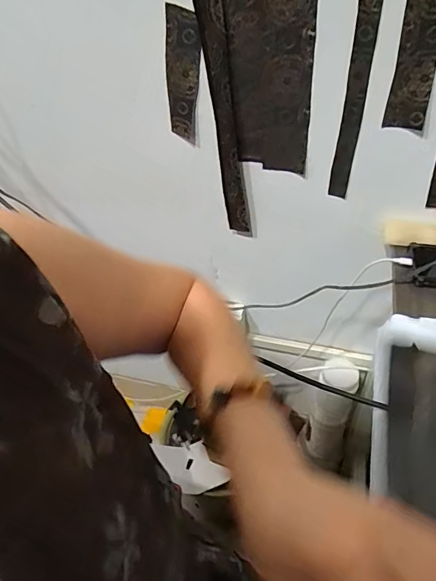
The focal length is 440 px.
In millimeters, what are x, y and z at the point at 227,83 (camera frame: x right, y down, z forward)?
(13, -278, 591)

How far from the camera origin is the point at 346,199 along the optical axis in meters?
0.669

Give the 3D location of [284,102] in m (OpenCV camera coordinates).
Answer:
(0.091, -0.257, 0.601)

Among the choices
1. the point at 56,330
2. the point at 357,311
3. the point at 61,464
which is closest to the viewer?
the point at 61,464

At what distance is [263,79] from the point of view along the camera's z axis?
584 mm

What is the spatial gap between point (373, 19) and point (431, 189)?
0.241 m

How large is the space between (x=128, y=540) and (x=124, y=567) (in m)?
0.013

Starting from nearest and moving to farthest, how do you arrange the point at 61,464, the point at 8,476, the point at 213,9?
the point at 8,476
the point at 61,464
the point at 213,9

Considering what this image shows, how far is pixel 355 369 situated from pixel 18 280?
2.495 ft

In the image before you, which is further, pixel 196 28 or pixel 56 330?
pixel 196 28

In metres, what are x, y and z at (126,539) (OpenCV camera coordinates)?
(-0.051, 0.139, 0.247)

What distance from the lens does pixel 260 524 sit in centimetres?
25.7

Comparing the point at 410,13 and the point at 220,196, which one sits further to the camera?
the point at 220,196

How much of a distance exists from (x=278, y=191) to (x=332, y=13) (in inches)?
10.28

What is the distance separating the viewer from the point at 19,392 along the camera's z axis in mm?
221

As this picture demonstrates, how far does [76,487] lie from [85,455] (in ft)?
0.056

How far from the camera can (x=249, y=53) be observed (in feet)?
1.851

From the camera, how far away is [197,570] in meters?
0.521

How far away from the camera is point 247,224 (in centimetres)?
73.1

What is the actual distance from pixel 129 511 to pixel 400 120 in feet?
1.773

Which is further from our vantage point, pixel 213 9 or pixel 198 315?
pixel 213 9

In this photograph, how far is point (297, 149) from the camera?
63.1 cm

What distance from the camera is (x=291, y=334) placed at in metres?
0.930
